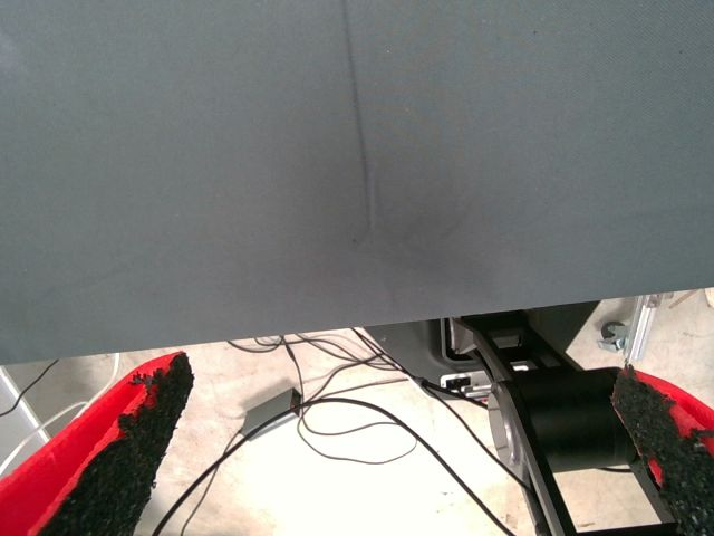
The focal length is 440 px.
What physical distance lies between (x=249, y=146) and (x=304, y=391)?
53.23 inches

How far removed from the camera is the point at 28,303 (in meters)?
0.288

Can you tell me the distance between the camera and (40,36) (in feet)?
0.703

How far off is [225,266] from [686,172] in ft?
0.950

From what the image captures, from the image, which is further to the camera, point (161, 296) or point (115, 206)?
point (161, 296)

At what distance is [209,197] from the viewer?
25.6cm

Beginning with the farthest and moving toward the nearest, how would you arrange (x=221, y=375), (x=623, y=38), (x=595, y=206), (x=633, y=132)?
1. (x=221, y=375)
2. (x=595, y=206)
3. (x=633, y=132)
4. (x=623, y=38)

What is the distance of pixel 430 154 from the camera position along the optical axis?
0.250 metres

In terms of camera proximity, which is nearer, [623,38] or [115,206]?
[623,38]

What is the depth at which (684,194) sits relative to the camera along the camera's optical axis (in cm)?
26.7

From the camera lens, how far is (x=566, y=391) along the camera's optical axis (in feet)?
1.839

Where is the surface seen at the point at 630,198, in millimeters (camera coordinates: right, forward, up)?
(165, 267, 47)

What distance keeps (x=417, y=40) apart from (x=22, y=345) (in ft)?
1.079

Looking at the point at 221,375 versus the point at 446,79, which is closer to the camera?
the point at 446,79

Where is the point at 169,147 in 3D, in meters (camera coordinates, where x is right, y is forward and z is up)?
(-0.109, 0.242, 0.070)

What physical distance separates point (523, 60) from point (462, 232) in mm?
101

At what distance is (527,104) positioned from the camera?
0.782 feet

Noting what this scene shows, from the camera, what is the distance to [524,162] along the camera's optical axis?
0.254 metres

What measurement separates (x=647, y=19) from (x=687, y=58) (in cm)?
3.3

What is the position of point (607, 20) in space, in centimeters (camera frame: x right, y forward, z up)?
(12.4, 22.0, 12.9)

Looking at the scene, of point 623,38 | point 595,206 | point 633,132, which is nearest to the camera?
point 623,38

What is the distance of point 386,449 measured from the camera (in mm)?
1642

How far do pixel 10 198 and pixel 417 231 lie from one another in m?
0.243
